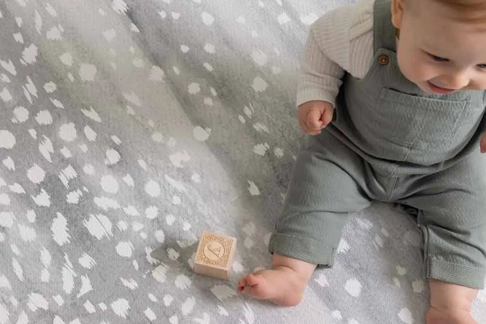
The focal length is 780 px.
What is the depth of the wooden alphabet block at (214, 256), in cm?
97.5
